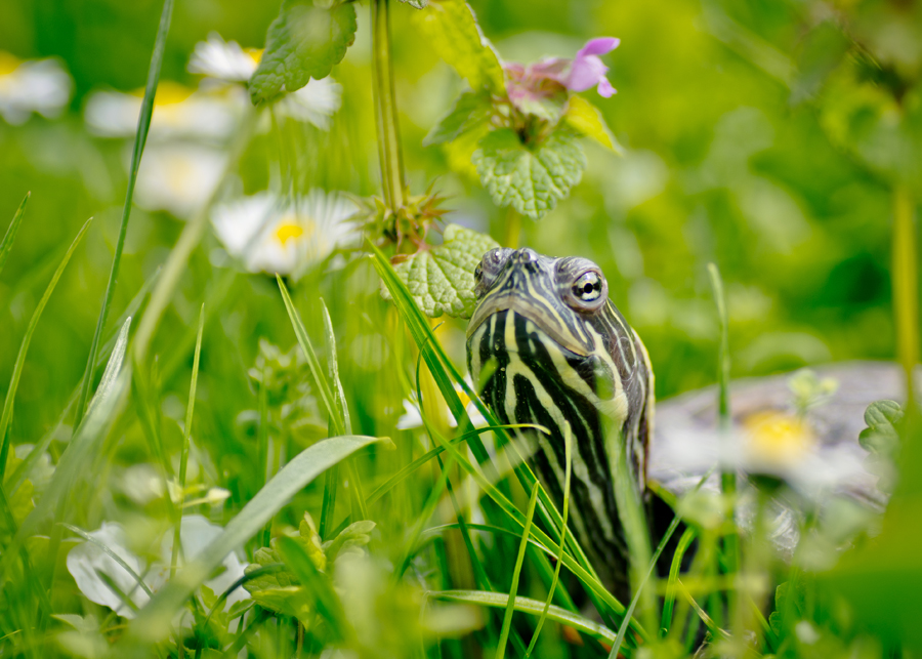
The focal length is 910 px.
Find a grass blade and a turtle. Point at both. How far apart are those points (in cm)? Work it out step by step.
Grass blade: pixel (184, 440), depth ≈ 17.3 cm
Turtle: pixel (611, 380), depth ≈ 19.0 cm
Gap in the image plane ≈ 8.4 cm
Depth gap = 19.0 - 17.3 = 1.7 cm
Distance = √(gap in the image plane² + depth gap²) = √(8.4² + 1.7²) = 8.6 cm
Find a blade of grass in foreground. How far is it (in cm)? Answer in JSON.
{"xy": [460, 412], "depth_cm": 17.6}
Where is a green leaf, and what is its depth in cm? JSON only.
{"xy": [243, 531], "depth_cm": 13.9}
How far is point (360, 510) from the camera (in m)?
0.17
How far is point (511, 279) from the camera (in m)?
0.18
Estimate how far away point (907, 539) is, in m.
0.13
